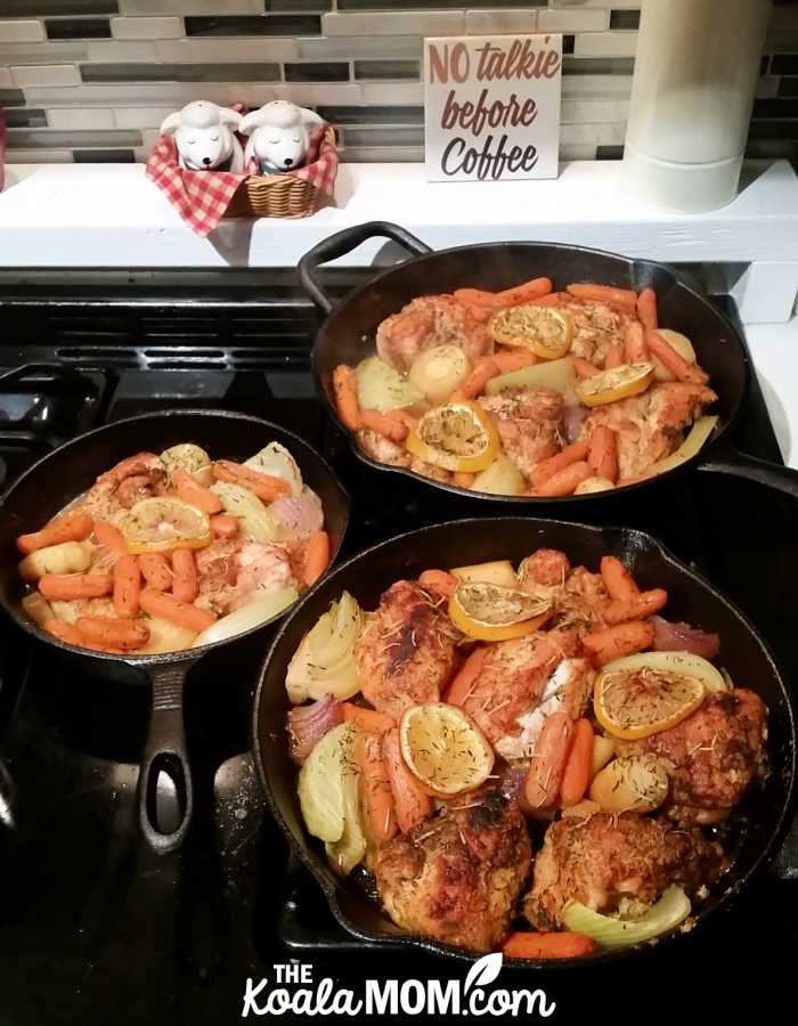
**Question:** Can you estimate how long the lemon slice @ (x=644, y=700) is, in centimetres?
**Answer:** 5.8

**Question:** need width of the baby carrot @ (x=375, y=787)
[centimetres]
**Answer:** 1.4

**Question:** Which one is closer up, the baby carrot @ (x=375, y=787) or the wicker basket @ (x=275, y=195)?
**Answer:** baby carrot

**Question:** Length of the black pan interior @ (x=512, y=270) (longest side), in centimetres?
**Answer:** 27.2

